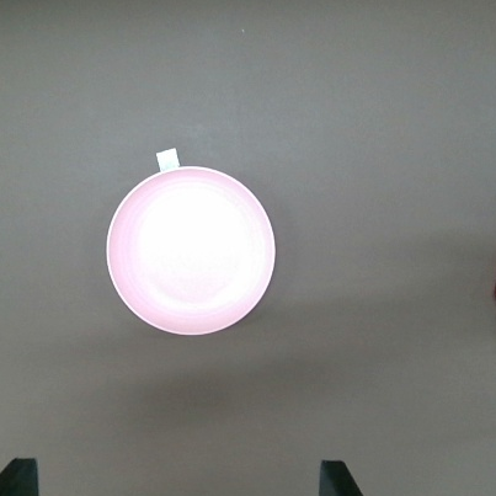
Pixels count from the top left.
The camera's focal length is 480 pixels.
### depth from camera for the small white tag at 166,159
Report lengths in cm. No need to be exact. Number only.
57

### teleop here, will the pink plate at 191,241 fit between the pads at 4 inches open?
no

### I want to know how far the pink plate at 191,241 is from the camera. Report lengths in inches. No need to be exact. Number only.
23

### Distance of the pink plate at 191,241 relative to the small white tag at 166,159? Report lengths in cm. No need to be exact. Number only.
10

